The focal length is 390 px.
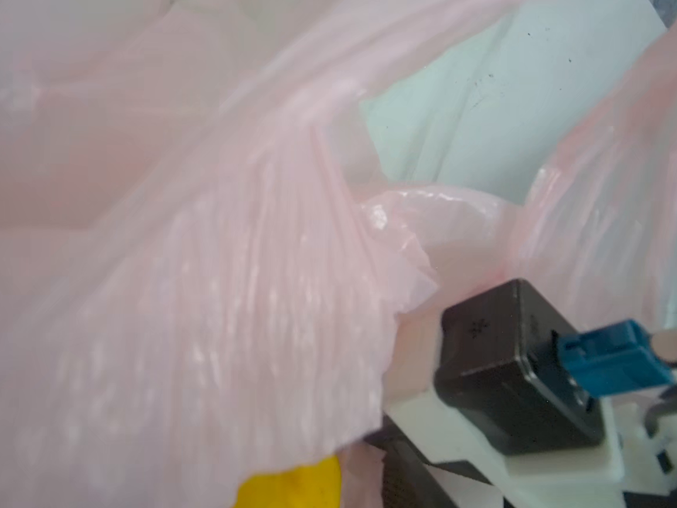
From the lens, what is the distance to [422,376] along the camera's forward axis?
0.365ft

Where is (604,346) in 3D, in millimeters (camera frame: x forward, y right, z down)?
(105, 60, 20)

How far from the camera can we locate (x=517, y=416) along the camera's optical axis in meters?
0.105

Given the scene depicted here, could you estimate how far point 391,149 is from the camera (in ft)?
0.927

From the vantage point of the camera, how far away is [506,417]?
107 millimetres

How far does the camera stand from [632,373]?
0.106 metres

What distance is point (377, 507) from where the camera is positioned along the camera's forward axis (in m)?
0.204

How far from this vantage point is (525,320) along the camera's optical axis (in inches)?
4.13

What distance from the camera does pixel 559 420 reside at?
104mm

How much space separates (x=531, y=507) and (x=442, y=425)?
35 millimetres

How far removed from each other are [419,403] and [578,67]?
0.393 m

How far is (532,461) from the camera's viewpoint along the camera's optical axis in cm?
11.5

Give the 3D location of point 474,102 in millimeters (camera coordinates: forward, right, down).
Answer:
(328, 101, -110)

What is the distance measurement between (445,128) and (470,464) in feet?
0.777

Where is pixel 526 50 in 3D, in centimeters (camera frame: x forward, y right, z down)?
(37.0, 15.7, -16.5)

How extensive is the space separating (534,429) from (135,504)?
0.305 ft
